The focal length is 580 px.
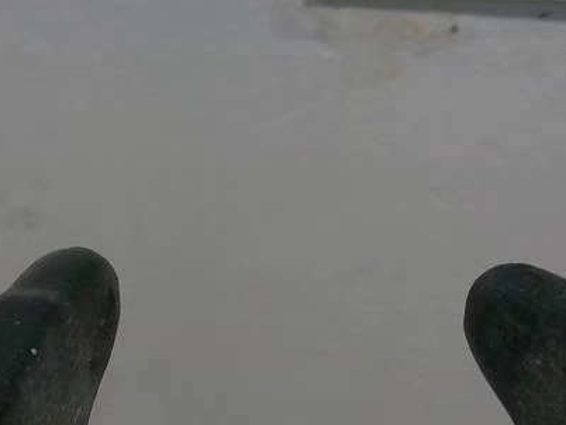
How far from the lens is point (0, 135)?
358 millimetres

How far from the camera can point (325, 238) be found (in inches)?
16.28

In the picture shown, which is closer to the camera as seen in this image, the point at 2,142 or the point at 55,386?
the point at 55,386

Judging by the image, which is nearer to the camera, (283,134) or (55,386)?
(55,386)

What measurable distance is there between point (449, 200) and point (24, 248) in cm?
30.2

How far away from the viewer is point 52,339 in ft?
0.231

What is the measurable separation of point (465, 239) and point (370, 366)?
13.2 centimetres

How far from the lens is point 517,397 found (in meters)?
0.088

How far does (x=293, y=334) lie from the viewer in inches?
17.77

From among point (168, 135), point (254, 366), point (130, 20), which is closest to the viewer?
point (130, 20)

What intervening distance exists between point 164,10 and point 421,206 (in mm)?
214

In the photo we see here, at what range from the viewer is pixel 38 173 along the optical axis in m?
0.372

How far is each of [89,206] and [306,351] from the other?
20.4 cm

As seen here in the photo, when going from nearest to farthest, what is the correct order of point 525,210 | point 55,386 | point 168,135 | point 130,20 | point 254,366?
point 55,386, point 130,20, point 168,135, point 525,210, point 254,366

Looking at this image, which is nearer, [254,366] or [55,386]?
[55,386]

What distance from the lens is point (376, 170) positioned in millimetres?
392

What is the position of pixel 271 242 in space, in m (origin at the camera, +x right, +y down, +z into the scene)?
(-0.009, 0.022, 0.412)

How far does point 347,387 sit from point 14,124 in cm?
32.8

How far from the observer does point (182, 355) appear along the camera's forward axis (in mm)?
452

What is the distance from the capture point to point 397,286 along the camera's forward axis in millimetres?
438

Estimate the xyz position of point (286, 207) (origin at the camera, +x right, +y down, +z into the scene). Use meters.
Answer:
(0.002, -0.003, 0.399)

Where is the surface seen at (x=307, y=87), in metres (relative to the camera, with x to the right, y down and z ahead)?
(0.015, -0.077, 0.361)

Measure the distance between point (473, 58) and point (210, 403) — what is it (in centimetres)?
33.3
